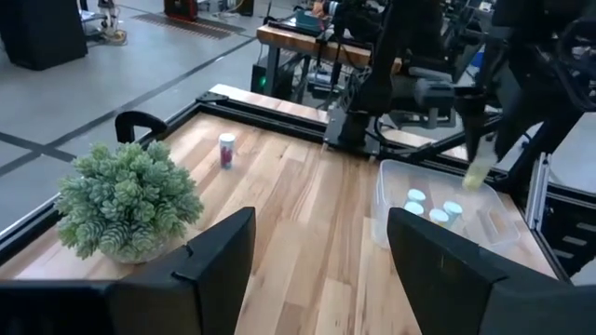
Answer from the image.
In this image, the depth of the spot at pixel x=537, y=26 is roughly 0.31 m.
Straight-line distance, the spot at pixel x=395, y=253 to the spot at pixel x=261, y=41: 1.72 m.
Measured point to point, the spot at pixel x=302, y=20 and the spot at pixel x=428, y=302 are 1.92 m apart.
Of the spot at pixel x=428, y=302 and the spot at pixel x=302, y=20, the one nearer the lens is the spot at pixel x=428, y=302.
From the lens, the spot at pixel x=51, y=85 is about 2.41 m away.
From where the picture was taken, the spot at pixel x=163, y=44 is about 3.67 m away.
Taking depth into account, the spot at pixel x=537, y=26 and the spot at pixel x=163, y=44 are 4.12 m apart.
